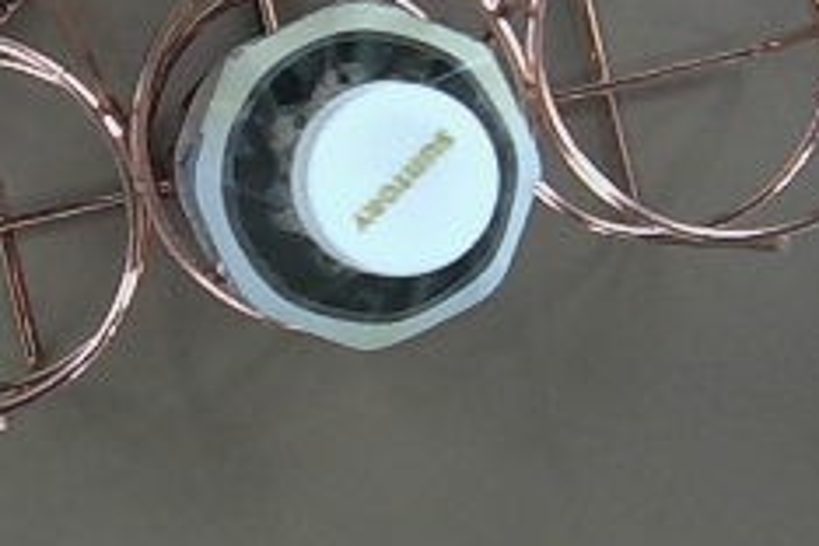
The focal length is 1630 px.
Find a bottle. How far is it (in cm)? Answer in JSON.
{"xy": [358, 159], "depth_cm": 29.6}
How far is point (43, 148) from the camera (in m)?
0.491
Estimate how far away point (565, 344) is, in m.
0.486
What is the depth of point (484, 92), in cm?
33.7
